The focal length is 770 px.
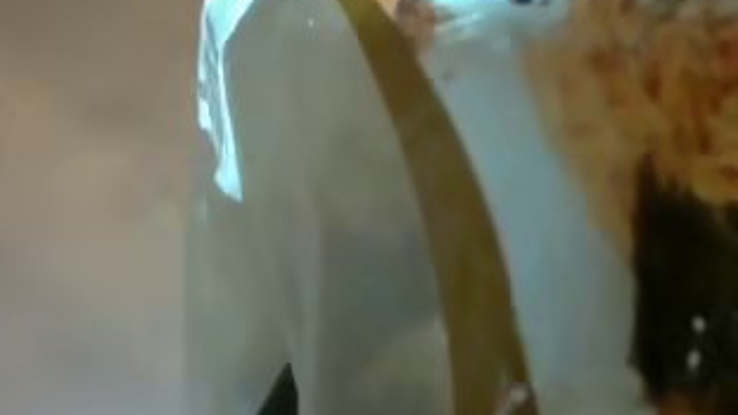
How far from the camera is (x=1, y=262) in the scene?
0.357 meters

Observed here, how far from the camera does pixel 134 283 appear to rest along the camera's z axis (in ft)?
1.172

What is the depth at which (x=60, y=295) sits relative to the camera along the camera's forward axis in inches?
13.99

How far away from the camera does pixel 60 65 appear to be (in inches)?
14.61

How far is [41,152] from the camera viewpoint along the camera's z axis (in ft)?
1.196

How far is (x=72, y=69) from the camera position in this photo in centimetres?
37.1

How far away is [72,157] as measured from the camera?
36.5 centimetres

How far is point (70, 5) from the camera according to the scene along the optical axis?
37.6cm
